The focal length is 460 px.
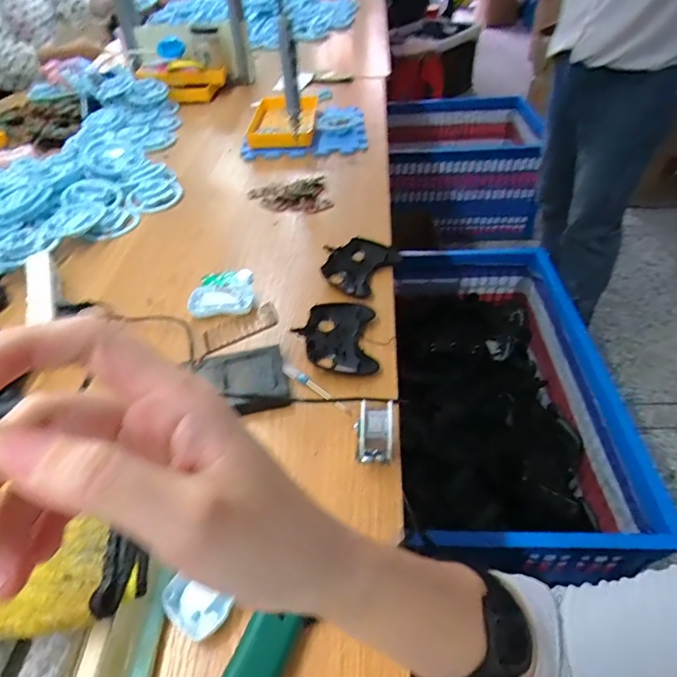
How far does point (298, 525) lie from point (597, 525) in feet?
3.292

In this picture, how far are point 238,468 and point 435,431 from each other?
97.8 cm

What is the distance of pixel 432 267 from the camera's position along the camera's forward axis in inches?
52.99

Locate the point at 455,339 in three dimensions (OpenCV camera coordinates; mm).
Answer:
(328, 3, 1283)

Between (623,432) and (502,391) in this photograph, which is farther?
(502,391)

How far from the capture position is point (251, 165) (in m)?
1.009

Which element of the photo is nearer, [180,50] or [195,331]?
[195,331]

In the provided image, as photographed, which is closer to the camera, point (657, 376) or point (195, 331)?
point (195, 331)

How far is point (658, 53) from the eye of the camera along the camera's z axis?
109.7cm

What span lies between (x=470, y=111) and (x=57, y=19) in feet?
5.968

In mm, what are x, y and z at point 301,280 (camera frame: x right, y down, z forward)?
(-55, -85, 675)

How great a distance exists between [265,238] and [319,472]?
0.463 metres

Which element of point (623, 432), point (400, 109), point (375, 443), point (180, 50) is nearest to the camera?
point (375, 443)

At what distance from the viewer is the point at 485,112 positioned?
2.246 m

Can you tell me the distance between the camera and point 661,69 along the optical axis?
112.8 cm

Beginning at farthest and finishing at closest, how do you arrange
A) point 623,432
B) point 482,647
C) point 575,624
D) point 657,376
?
point 657,376
point 623,432
point 575,624
point 482,647

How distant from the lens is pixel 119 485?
0.397 feet

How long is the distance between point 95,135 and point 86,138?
1.9 centimetres

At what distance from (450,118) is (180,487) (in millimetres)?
2546

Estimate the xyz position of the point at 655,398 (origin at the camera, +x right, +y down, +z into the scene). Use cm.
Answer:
(100.5, 19.0, 145.5)

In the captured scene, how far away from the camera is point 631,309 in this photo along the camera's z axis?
1.767m

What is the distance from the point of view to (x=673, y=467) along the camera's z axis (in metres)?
1.268

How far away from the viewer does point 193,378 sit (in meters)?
0.152
